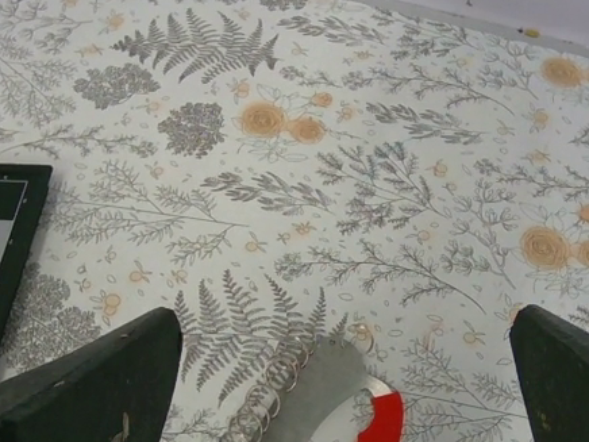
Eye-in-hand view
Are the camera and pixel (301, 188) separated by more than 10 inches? Yes
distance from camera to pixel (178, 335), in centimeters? That's 15.1 centimeters.
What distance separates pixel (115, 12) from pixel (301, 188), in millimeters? Looks like 282 millimeters.
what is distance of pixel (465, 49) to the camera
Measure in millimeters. I'd say 569 millimeters.
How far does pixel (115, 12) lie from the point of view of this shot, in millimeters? 604 millimeters or so.
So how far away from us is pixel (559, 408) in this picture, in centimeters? 11.2 centimeters from the camera.
